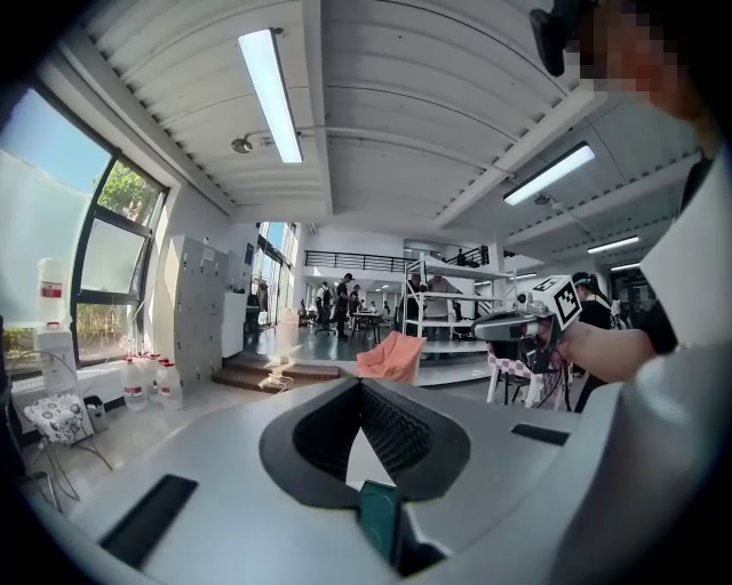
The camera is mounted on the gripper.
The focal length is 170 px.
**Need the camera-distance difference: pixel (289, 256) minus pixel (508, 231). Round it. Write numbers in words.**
Two hundred ten centimetres.

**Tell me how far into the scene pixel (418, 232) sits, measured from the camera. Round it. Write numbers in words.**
Three hundred ten centimetres.

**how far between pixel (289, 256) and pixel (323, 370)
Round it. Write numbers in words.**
Three hundred seventy-seven centimetres.

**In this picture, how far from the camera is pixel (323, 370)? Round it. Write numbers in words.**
Two hundred forty-five centimetres.

